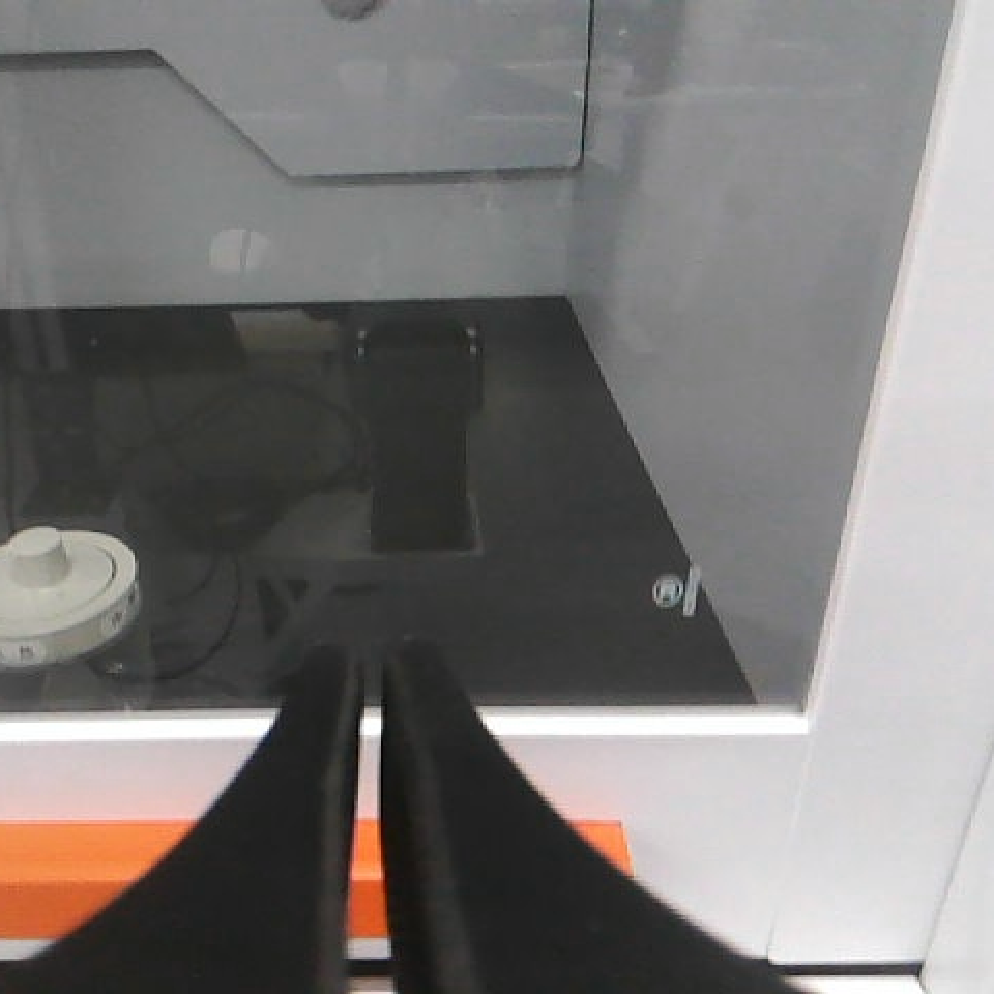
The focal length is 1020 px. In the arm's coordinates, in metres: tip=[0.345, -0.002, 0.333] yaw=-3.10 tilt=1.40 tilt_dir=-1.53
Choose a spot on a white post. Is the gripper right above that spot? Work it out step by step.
White post: pixel (928, 516)
Spot straight below the gripper: below the image
Error right in the image ≈ 0.140 m
Error up in the image ≈ 0.128 m
Image right, in the arm's axes = (cos(yaw), sin(yaw)) = (cos(-3.10), sin(-3.10)) = (-0.999, -0.042)
Image up, in the arm's axes = (-sin(yaw), cos(yaw)) = (0.042, -0.999)
Move = error right × image right + error up × image up = 0.140 × (-0.999, -0.042) + 0.128 × (0.042, -0.999) = (-0.134, -0.134) m
Target = tip + move = (0.345, -0.002) + (-0.134, -0.134) = (0.211, -0.136) m
Length of the move = √((-0.134)² + (-0.134)²) = 0.190 m
Lined up (within 0.02 m)? 0.190 ≥ 0.02, so no
